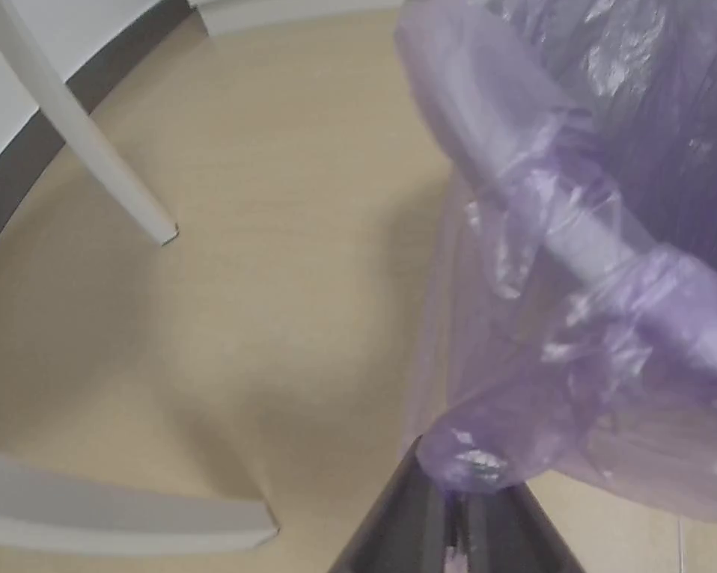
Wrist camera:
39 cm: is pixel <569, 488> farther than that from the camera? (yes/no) no
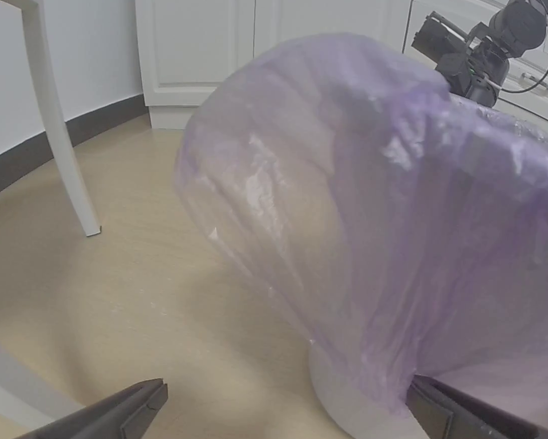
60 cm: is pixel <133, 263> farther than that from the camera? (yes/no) no
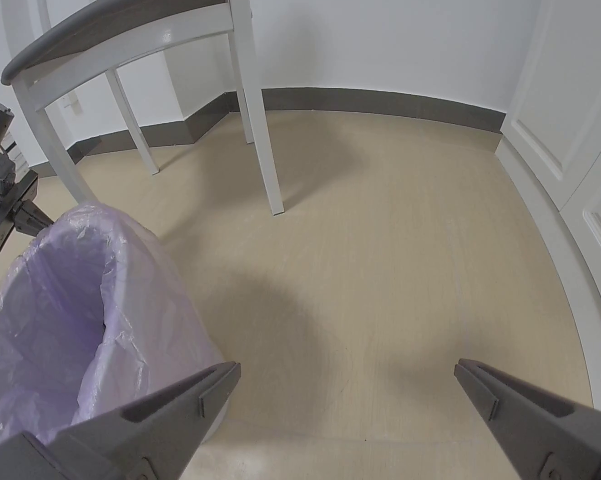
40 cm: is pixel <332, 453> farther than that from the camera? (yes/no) no
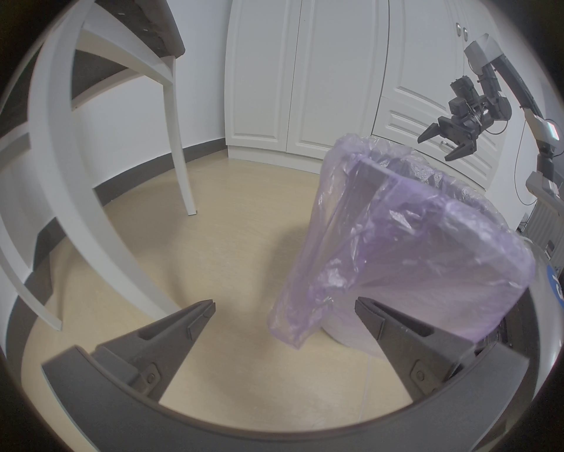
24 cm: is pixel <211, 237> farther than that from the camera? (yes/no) yes
